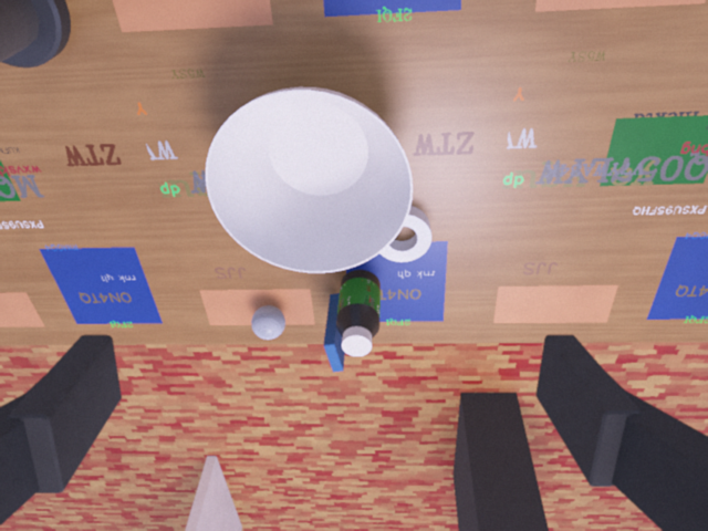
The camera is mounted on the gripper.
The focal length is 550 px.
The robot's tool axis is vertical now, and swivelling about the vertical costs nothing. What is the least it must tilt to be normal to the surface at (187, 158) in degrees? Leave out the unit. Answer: 0
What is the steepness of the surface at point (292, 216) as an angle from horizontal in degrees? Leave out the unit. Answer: 58
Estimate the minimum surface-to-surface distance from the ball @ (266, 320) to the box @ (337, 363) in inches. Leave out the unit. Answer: 2.2
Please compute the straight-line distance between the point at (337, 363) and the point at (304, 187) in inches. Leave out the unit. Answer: 7.5
